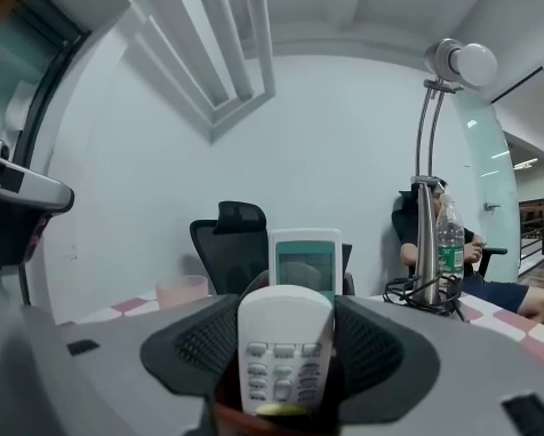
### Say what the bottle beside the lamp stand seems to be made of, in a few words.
Clear plastic

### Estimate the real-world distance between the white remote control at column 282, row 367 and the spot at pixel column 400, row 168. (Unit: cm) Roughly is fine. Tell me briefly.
Straight line: 148 cm.

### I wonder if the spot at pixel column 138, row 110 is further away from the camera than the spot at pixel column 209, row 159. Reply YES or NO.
NO

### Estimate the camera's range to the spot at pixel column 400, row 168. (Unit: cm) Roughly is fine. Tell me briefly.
109 cm from the camera.

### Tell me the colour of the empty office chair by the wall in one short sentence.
The empty office chair is black.

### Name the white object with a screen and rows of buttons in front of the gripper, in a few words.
A remote control

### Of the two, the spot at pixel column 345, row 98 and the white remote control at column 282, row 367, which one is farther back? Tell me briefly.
The spot at pixel column 345, row 98.

